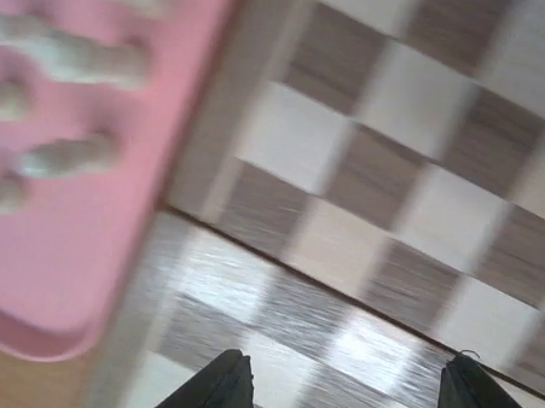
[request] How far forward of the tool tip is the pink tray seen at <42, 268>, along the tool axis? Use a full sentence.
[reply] The pink tray seen at <42, 268> lies ahead of the gripper tips, along the gripper axis, by 105 mm.
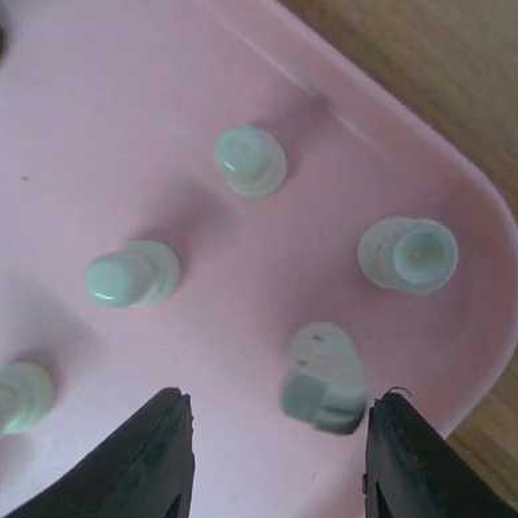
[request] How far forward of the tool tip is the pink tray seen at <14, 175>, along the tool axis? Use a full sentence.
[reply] The pink tray seen at <14, 175> lies ahead of the gripper tips, along the gripper axis, by 50 mm.
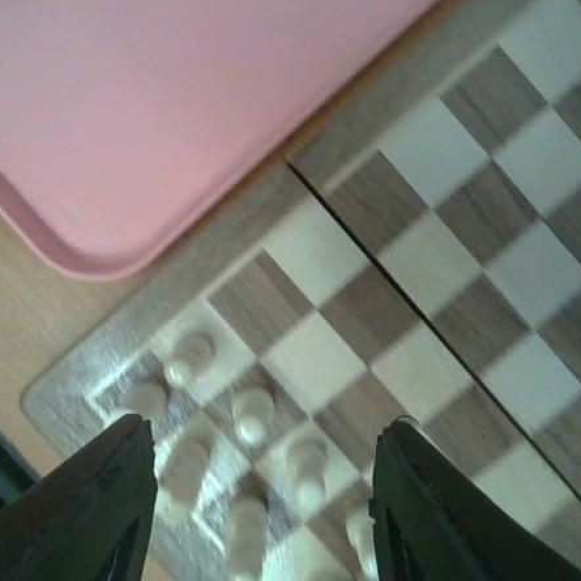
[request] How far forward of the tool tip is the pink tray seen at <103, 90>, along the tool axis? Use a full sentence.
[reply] The pink tray seen at <103, 90> lies ahead of the gripper tips, along the gripper axis, by 157 mm.
